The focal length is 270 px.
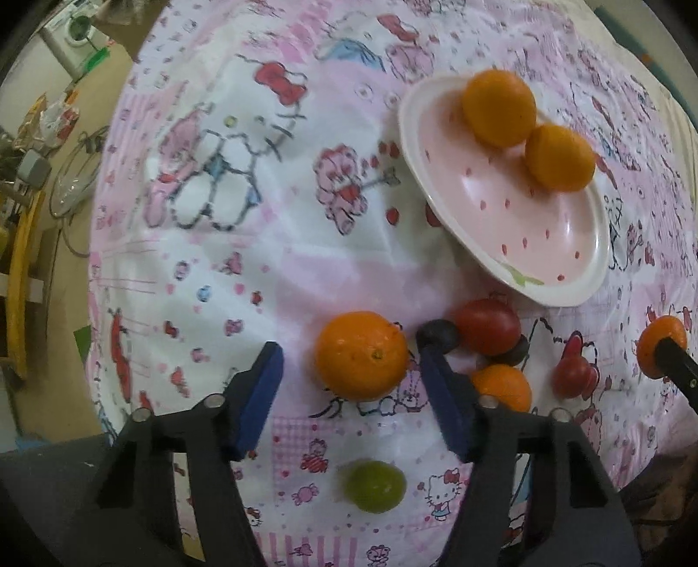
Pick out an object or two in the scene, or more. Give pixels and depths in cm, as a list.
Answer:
- pink cartoon-print cloth [244, 244]: 12.8 cm
- strawberry-pattern plate [563, 244]: 16.2 cm
- large orange [361, 356]: 10.7 cm
- green grape [375, 485]: 10.3 cm
- dark grape [438, 334]: 13.3 cm
- red tomato [488, 326]: 12.9 cm

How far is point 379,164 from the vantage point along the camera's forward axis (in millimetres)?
146

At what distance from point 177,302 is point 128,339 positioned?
5.0cm

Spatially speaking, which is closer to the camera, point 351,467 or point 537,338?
point 351,467

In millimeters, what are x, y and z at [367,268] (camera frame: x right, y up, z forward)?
(9, 6, 141)

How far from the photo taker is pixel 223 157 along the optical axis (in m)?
0.13

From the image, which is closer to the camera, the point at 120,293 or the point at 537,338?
the point at 120,293

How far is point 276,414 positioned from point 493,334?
12.0 cm

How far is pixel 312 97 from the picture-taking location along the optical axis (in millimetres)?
144

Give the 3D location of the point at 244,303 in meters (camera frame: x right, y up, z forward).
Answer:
(-0.053, -0.012, 0.126)

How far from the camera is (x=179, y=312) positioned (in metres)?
0.12

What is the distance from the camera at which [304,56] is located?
0.15 metres

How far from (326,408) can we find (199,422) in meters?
0.07

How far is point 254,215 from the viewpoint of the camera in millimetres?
131

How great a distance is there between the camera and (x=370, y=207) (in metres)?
0.14

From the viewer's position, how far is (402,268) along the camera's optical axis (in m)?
0.14

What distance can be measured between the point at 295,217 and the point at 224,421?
0.339 ft

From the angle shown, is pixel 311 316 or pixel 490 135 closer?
pixel 311 316
